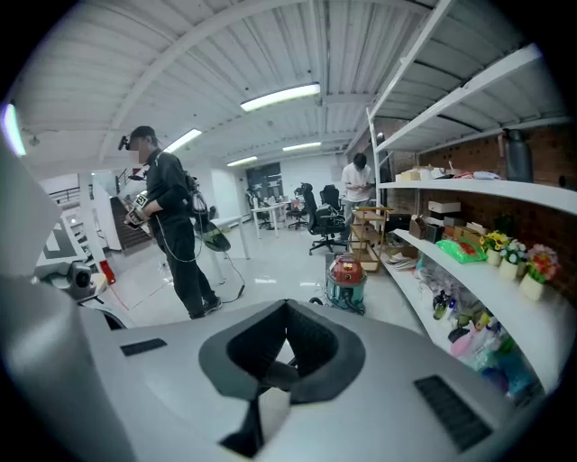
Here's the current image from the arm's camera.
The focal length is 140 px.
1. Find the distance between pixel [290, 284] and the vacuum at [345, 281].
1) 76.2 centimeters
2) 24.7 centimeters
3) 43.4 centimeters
1)
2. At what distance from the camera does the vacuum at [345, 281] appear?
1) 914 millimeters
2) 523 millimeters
1)
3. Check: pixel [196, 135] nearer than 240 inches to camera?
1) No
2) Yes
2)
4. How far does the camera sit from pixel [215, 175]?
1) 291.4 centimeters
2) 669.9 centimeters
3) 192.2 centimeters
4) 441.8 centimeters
4)
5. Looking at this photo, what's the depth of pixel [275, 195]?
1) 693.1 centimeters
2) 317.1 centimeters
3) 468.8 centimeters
3)
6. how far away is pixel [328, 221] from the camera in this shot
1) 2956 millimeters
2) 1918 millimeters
2)
